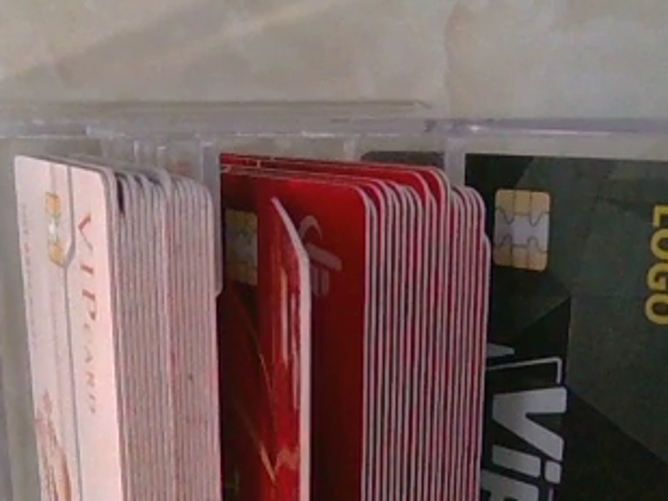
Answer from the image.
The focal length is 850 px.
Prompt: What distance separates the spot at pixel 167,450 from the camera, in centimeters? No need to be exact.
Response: The spot at pixel 167,450 sits about 12 cm away.

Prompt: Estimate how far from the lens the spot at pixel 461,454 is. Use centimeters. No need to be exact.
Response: Close to 12 cm.

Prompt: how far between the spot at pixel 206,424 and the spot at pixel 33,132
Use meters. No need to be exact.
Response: That's roughly 0.07 m.

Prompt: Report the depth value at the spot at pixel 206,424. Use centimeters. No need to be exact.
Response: Somewhere near 12 cm.

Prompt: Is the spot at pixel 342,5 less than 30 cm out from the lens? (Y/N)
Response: Y

